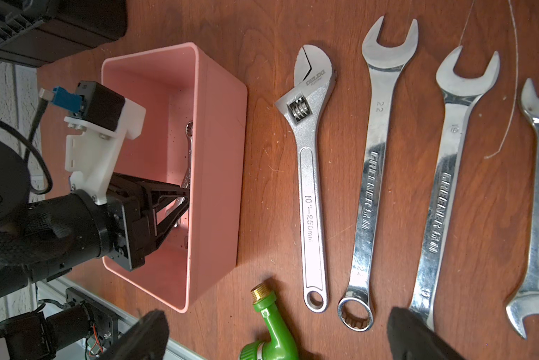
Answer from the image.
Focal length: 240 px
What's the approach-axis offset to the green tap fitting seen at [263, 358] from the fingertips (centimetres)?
about 9.0cm
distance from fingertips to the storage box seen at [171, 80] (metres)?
about 0.295m
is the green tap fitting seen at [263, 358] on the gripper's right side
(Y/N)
N
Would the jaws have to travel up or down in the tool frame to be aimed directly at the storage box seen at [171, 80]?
up
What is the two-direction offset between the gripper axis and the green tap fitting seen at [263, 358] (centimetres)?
left: 2.1cm, down: 17.5cm
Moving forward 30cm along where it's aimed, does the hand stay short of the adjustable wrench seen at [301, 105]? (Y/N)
N
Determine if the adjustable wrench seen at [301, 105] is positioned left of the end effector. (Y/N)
N
